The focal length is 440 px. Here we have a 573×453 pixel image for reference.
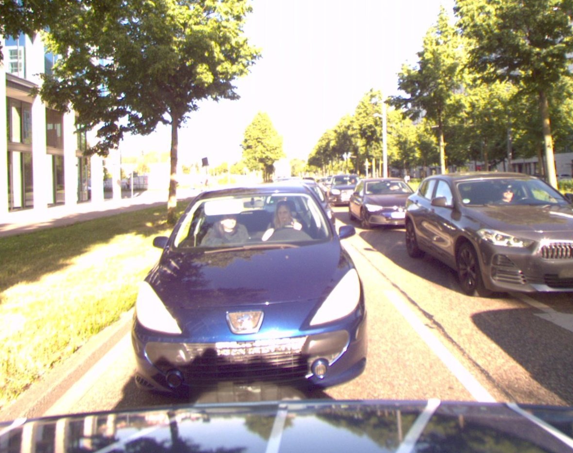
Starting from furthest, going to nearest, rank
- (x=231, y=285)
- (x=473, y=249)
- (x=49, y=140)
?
(x=49, y=140) → (x=473, y=249) → (x=231, y=285)

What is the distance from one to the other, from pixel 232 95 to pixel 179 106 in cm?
312

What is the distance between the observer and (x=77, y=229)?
49.5ft

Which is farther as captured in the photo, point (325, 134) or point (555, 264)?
point (325, 134)

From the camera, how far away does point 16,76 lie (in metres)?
23.4

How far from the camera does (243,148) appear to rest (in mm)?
53431

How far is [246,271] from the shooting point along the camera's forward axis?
363 centimetres

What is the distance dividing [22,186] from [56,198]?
2.34 m

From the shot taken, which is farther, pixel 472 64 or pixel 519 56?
pixel 472 64

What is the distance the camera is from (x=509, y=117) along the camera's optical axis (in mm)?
38595

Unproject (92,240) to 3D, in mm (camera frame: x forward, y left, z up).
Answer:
(12480, 5439, -351)

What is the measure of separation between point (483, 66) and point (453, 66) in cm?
744

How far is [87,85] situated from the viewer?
45.2 ft

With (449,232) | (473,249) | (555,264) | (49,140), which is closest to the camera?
(555,264)

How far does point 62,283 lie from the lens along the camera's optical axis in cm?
726

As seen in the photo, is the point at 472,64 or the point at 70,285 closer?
the point at 70,285

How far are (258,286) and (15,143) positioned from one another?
2861 cm

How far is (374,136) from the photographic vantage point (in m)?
42.2

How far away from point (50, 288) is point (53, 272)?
139 centimetres

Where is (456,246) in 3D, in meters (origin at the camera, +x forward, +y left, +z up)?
(5.71, -2.18, -0.24)

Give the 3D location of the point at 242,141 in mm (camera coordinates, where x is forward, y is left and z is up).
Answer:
(52278, 5217, 10325)

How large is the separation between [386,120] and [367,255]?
31.9 metres

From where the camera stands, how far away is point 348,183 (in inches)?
870
